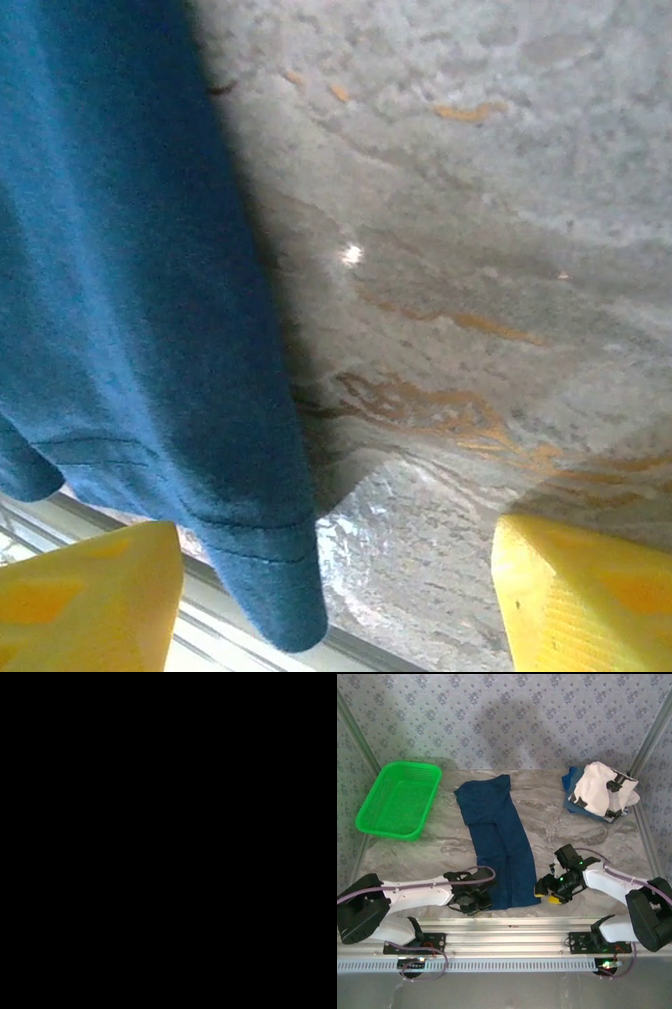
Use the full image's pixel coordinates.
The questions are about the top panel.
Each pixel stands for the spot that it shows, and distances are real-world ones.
- Quick check: how far is the spot at 314,408 from the spot at 377,531?
- ~3.2 cm.
- Work out how far the spot at 137,139 is from the camera's viewpoint.
- ~7.6 cm.
- Depth reading at the spot at 377,531?
- ~11.3 cm.
- how far away is the spot at 332,222 from the spot at 137,139
- ~3.0 cm.
- how far away is the spot at 314,408 from the camera in this shot
- ~10.3 cm.
